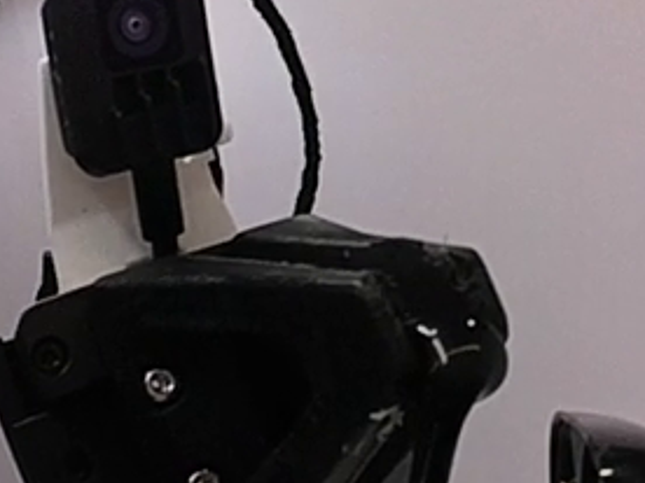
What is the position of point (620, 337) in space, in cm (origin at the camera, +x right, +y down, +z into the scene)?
(29.5, 9.5, 75.0)

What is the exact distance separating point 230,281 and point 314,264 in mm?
16

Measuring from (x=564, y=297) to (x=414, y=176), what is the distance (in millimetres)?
188

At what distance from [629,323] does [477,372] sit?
706 millimetres

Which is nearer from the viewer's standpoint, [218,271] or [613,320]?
[218,271]

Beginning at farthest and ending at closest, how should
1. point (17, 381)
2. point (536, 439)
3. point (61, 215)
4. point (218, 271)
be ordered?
point (536, 439)
point (61, 215)
point (17, 381)
point (218, 271)

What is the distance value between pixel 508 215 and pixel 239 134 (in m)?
0.269

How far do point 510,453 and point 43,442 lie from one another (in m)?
0.644

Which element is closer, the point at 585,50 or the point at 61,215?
the point at 61,215

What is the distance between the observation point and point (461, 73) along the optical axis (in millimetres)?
769

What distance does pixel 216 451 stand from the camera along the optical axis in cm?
14.6

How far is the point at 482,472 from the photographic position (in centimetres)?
73.0

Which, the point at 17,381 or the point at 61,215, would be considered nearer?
the point at 17,381

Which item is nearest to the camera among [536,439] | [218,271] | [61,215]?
[218,271]

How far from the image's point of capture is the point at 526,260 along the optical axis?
753mm

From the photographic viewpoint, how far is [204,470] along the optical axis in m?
0.145

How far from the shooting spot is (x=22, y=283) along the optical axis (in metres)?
0.727

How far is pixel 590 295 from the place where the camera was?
2.469ft

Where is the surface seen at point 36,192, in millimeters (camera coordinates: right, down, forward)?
(-276, -48, 737)

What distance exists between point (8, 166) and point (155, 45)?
624 millimetres

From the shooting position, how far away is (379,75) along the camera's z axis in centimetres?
76.4

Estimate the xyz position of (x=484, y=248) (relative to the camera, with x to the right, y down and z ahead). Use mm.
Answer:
(155, 7, 751)

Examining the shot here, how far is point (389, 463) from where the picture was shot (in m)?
0.130
